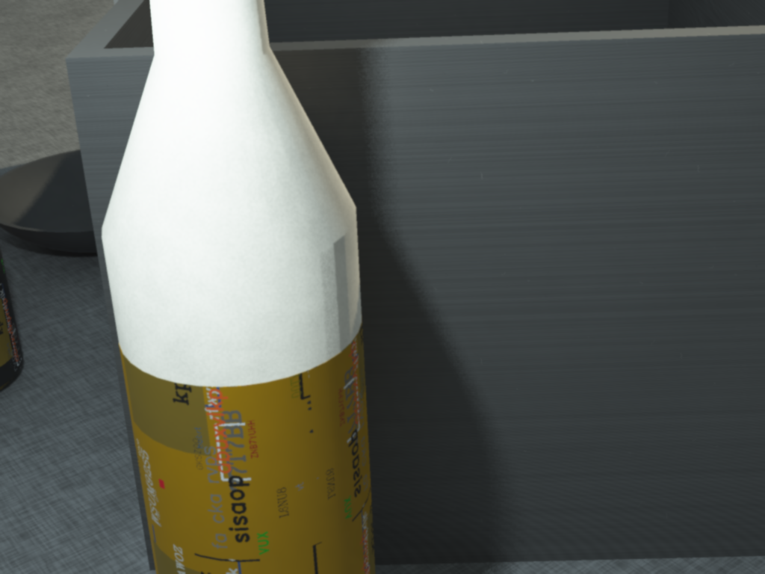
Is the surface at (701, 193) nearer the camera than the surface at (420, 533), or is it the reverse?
the surface at (701, 193)

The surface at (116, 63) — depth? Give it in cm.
around 38.8 centimetres

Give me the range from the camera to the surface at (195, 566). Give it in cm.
around 36.4 centimetres

